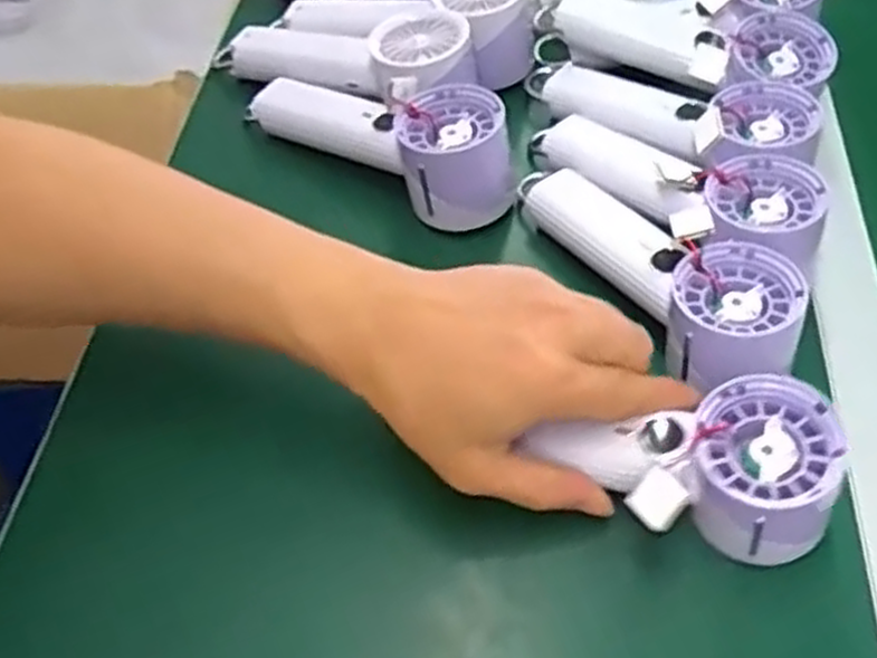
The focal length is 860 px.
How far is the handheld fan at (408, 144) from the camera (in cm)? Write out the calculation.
Edge pixels: (250, 116), (506, 126)
Physical span ~ 15.9 cm
Span in pixels = sqrt((506 - 250)**2 + (126 - 116)**2) = 256 px
Distance = focal length * physical span / span in pixels = 860 * 15.9 / 256 = 53.4 cm
